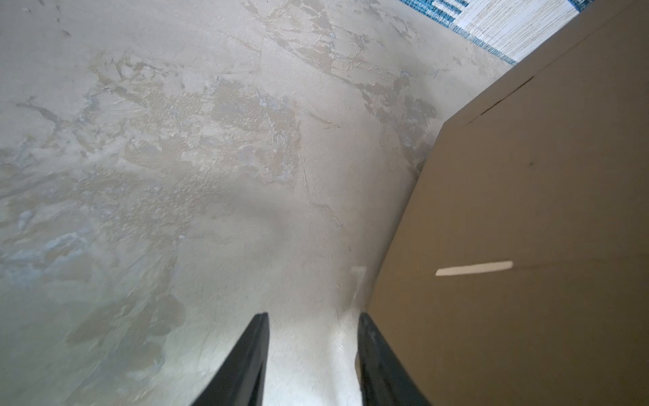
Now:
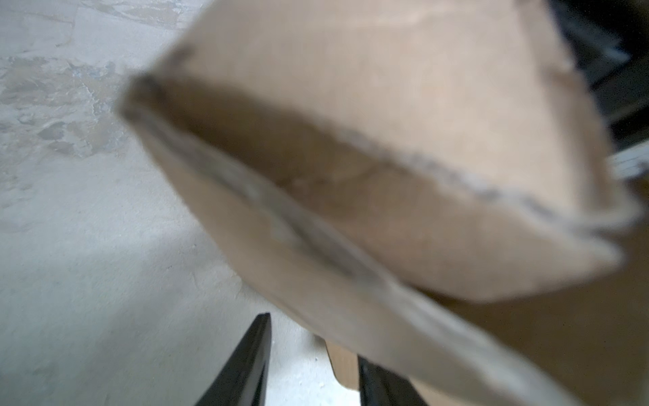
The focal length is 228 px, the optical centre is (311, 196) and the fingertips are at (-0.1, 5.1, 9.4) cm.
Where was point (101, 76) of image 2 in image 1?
[278, 109]
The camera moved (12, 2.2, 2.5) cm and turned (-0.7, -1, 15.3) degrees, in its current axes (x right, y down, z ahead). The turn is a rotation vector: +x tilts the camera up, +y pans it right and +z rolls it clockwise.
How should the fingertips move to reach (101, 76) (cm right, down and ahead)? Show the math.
In image 1: (278, 109)
Lens distortion: small
Without the rotation = (278, 109) rotated by (0.7, 1, -15.3) degrees = (260, 117)
Shift in x = 260 − 101 = 159 px
Pixels from centre = 260 − 311 = -51 px
Depth = (focal length × move right − pixels from centre × move ahead) / shift = (228 × 12 − (-51) × 2.5) / 159 = (2736 − (-127.5)) / 159 = 2863.5 / 159 = 18.0 cm
Right of the camera ≈ -16.7 cm
Down from the camera ≈ -8.9 cm
From the fingertips = (right, down, depth) − fingertips = (-16.7, -8.9, 18.0) − (-0.1, 5.1, 9.4) = (-16.6, -14.0, 8.6) cm
Between the fingers? no
